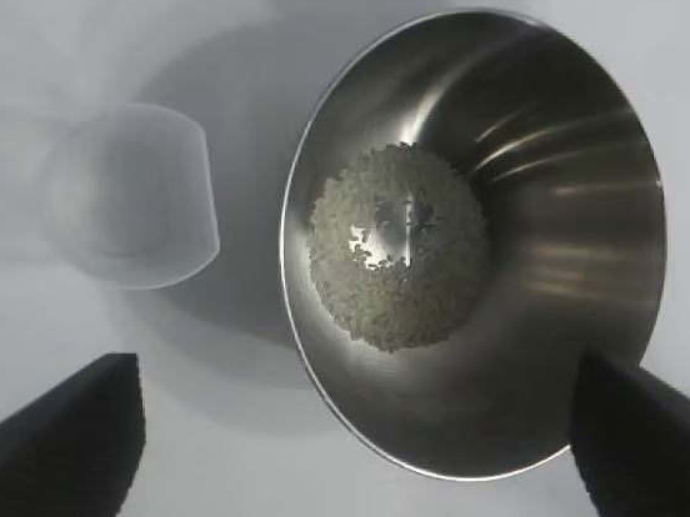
Identify whichever of the spot at column 629, row 375 and the spot at column 511, row 286 lies farther from the camera.
[a] the spot at column 629, row 375
[b] the spot at column 511, row 286
[b] the spot at column 511, row 286
Distance of the spot at column 629, row 375 relative to the spot at column 454, row 150?
[a] 0.879 m
[b] 0.479 m
[c] 0.261 m
[c] 0.261 m
What is the distance between the camera and the spot at column 319, row 216?
[a] 0.086 m
[b] 0.171 m
[c] 0.043 m
[d] 0.341 m
[d] 0.341 m
0.2 m: is the spot at column 454, row 150 farther than that from the camera?
[a] No
[b] Yes
[b] Yes
What's the range from the camera to the spot at column 145, row 182?
[a] 0.100 m
[b] 0.182 m
[c] 0.598 m
[d] 0.330 m
[d] 0.330 m
